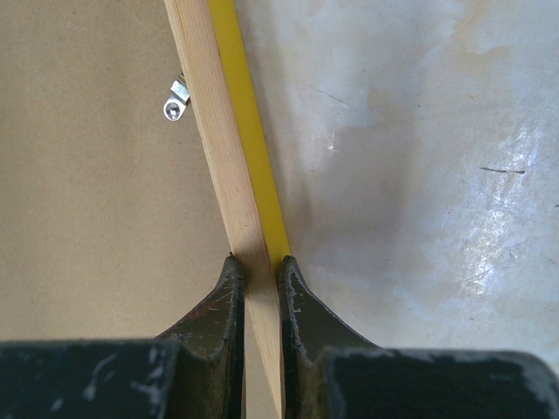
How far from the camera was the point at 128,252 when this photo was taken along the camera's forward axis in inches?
7.16

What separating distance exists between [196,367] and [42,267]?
208 mm

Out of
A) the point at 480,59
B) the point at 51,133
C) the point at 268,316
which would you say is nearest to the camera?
the point at 480,59

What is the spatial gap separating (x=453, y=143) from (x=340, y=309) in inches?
3.09

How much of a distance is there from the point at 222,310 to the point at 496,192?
3.76 inches

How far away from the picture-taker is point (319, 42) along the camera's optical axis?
125 mm

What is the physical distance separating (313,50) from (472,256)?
9.0cm

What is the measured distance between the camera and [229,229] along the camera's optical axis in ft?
0.44

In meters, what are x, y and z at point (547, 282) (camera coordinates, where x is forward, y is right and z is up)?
(0.127, 0.091, -0.025)

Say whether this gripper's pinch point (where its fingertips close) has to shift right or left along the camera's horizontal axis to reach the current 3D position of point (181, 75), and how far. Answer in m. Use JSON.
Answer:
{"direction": "left", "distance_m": 0.033}

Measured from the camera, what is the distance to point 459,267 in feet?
0.44

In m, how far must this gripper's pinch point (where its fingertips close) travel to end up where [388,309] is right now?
0.05

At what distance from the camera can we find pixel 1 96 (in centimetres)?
17.8

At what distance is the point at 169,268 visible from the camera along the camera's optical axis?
0.18 m

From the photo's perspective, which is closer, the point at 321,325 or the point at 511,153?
the point at 321,325

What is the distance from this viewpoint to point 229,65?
0.12 m

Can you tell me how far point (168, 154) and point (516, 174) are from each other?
0.13 metres

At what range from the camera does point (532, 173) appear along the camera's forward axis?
0.12 meters

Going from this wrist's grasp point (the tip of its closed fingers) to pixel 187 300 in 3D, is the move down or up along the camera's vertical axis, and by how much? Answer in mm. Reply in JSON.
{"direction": "down", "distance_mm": 22}

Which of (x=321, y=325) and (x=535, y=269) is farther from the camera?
(x=535, y=269)

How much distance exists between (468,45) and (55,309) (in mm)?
236

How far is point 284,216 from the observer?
15.1cm

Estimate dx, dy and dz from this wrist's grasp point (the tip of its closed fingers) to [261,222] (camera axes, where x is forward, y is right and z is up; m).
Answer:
(-0.016, -0.002, 0.017)

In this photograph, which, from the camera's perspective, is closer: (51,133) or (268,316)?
(268,316)

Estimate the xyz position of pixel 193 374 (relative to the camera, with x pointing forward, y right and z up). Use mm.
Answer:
(36, -8, -16)

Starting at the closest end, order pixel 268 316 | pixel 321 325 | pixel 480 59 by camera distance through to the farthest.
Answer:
pixel 321 325
pixel 480 59
pixel 268 316

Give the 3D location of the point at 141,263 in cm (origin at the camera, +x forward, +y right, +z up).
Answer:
(18.1, -6.6, -2.6)
